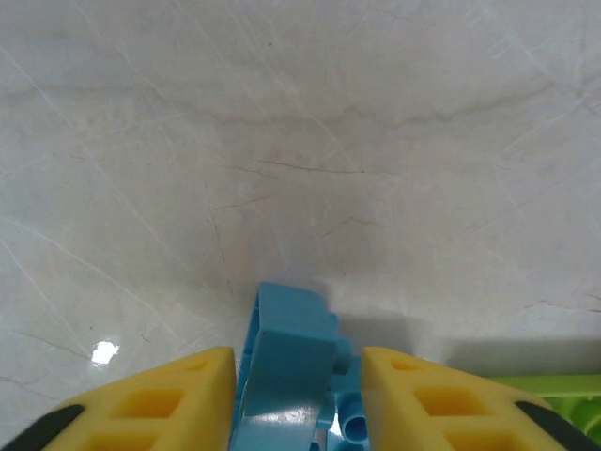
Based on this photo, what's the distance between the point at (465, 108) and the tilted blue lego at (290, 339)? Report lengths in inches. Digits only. 3.3
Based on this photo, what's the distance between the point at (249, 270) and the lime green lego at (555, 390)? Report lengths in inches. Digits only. 4.1
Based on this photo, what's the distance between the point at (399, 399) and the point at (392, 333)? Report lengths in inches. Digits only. 2.3
